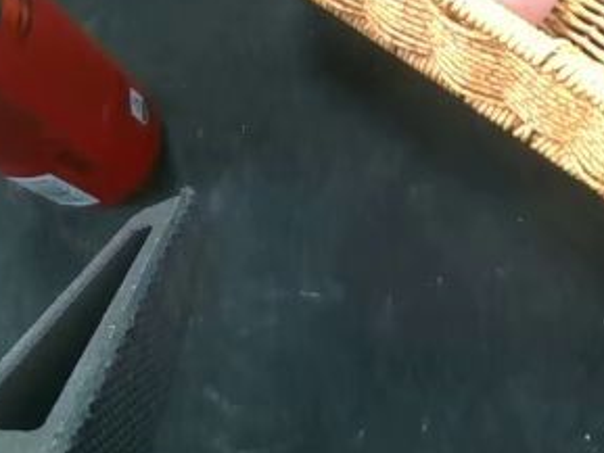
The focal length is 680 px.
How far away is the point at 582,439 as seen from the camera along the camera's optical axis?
0.214 meters

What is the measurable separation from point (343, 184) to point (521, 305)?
79 millimetres

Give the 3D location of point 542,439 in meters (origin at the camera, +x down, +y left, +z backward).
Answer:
(0.072, -0.081, -0.217)

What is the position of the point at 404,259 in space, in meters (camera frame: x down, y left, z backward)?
(0.012, -0.038, -0.244)

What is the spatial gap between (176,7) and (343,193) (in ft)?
0.357

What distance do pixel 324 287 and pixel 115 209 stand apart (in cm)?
8.9

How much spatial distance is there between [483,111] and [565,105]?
0.048 m

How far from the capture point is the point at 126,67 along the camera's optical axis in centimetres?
29.1

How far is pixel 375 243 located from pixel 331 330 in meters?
0.036

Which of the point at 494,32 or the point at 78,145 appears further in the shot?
the point at 78,145

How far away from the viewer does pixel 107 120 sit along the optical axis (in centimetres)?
23.9

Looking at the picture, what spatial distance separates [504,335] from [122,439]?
0.546 feet

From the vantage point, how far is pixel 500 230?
0.783ft

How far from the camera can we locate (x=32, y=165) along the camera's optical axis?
227mm

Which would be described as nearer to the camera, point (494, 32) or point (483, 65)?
point (494, 32)

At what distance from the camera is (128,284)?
0.103 m

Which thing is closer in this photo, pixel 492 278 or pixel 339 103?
pixel 492 278

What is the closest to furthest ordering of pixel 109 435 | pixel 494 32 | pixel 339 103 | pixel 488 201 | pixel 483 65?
pixel 109 435 < pixel 494 32 < pixel 483 65 < pixel 488 201 < pixel 339 103

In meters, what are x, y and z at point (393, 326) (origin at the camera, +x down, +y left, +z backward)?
(0.036, -0.033, -0.239)

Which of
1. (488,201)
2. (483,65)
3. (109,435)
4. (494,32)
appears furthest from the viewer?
(488,201)

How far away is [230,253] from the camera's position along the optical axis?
26.0cm

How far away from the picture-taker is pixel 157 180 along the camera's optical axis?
0.901ft

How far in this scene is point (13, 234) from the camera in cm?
28.3
